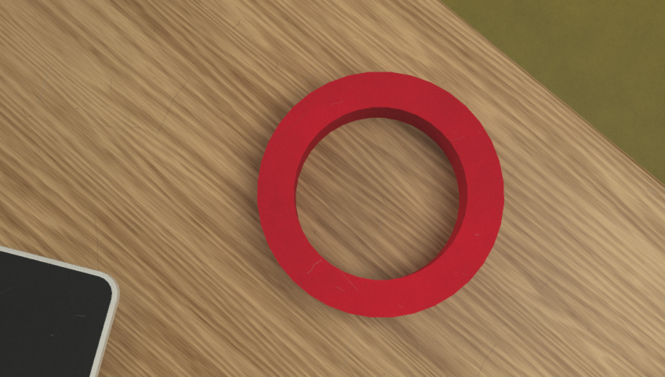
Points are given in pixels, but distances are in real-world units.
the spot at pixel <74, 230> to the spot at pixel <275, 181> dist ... 3.9 in.
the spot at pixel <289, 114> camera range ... 14.9 in.
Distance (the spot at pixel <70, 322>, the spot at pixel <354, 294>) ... 5.0 in.
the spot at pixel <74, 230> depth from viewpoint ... 15.6 in.
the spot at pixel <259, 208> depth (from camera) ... 14.7 in.
